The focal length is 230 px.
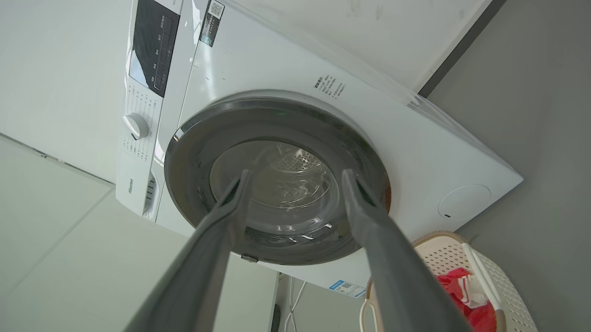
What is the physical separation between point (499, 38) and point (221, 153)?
0.944m

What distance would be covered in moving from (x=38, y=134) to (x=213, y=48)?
5.149 feet

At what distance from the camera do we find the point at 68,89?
1053 mm

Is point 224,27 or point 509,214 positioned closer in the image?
point 224,27

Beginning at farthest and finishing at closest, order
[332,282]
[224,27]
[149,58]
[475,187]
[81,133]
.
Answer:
[81,133] > [332,282] > [475,187] > [149,58] > [224,27]

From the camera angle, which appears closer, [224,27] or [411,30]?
[224,27]

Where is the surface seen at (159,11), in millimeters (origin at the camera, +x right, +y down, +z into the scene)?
(-214, -247, 357)

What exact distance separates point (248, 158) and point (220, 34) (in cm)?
26.2

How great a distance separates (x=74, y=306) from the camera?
874 millimetres

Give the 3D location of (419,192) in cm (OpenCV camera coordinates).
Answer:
(27.9, 6.0, 50.1)

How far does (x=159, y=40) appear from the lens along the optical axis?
38.2 centimetres

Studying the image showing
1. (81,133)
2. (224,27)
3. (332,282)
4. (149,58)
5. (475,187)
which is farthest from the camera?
(81,133)

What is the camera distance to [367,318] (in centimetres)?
54.5

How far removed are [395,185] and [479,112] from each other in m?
0.440

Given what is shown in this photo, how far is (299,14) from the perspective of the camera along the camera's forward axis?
0.836 m

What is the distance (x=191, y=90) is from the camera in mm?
420

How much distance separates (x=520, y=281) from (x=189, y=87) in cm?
73.9

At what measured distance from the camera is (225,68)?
1.282 ft

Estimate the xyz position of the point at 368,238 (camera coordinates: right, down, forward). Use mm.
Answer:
(27, 27, 82)

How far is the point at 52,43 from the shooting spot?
36.83 inches

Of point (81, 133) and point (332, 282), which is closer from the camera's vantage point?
point (332, 282)

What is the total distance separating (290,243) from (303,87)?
412mm

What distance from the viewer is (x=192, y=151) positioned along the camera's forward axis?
1.461 feet
